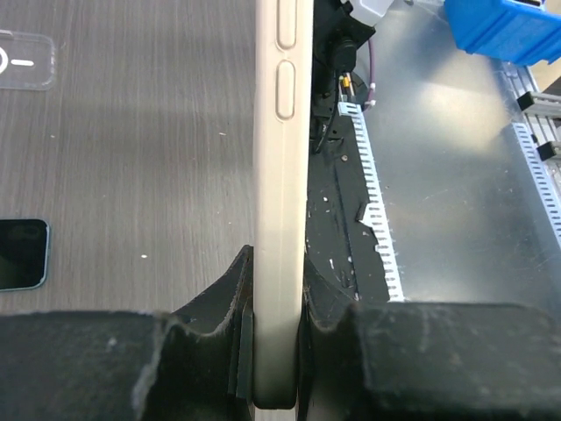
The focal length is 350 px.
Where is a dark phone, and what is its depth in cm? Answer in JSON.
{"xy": [24, 237], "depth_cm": 33.6}
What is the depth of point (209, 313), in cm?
7.7
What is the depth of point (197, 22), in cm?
50.8
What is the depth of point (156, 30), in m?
0.479
